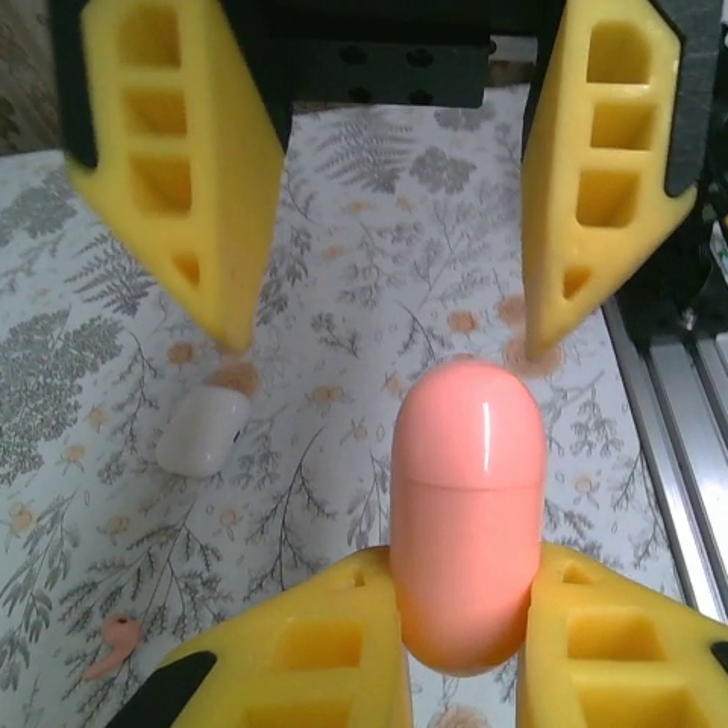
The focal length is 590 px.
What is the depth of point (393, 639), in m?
0.066
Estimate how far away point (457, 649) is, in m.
0.075
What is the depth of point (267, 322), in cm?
43.1
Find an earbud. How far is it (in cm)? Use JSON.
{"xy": [208, 423], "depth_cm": 35.6}
